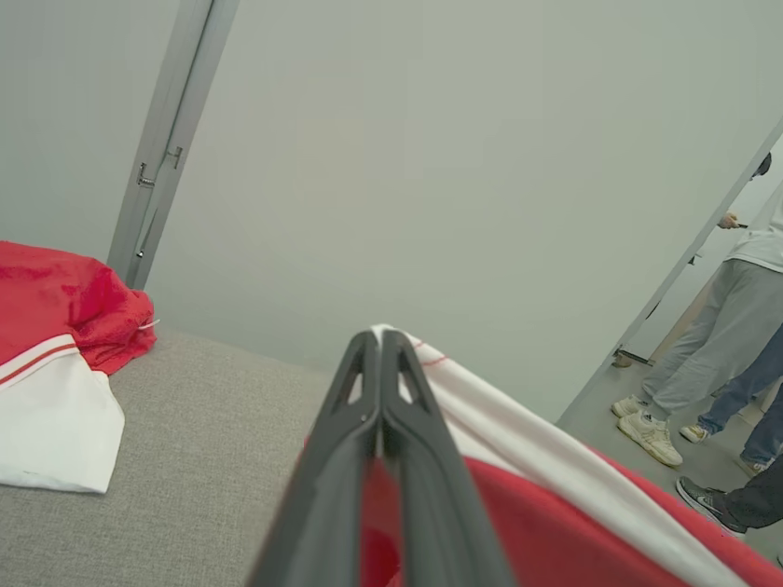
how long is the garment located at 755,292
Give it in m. 0.616 m
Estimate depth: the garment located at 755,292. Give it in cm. 156.3 cm
